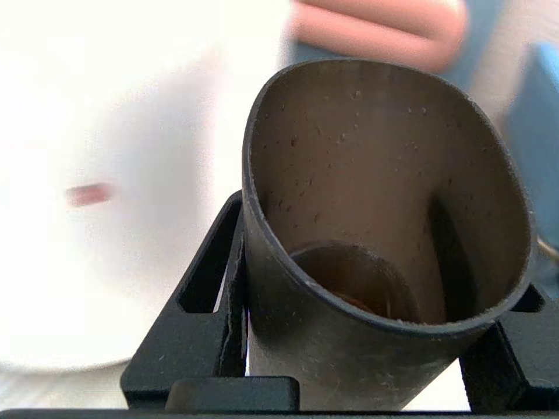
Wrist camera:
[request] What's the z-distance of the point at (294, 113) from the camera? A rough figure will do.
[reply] Its depth is about 0.12 m.
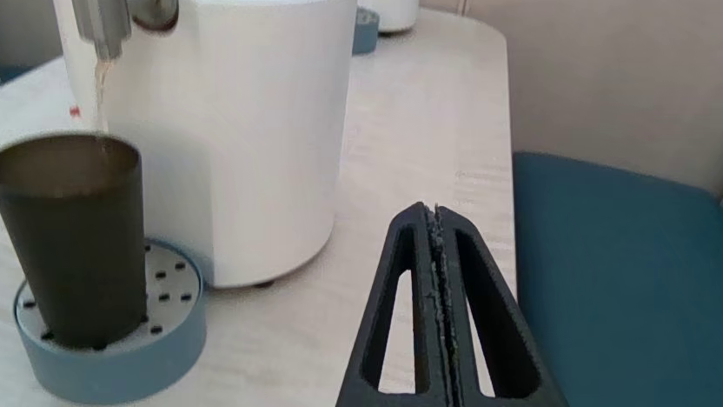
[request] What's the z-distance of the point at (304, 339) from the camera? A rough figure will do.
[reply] Its depth is about 0.44 m.
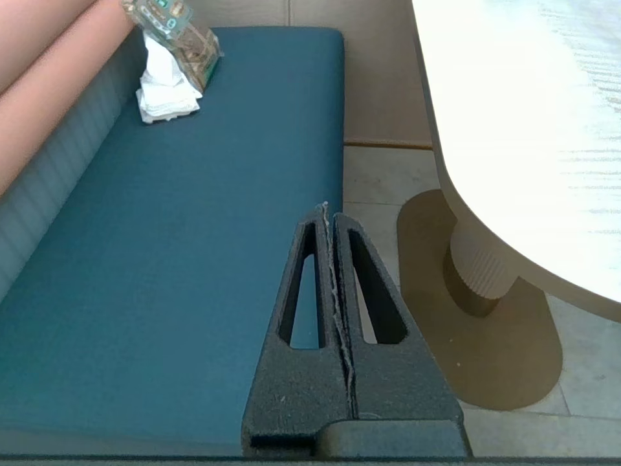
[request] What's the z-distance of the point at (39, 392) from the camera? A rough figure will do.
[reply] Its depth is about 0.50 m.
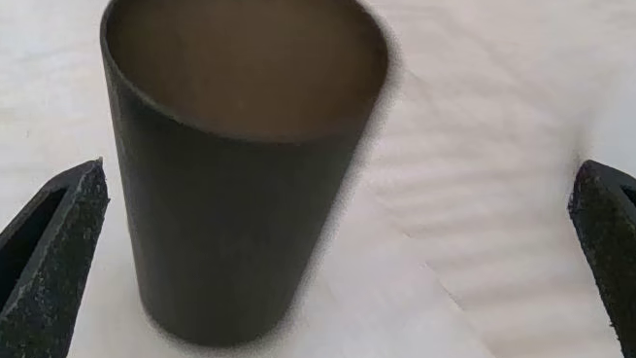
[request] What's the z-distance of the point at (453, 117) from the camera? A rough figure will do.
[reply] Its depth is about 0.35 m.
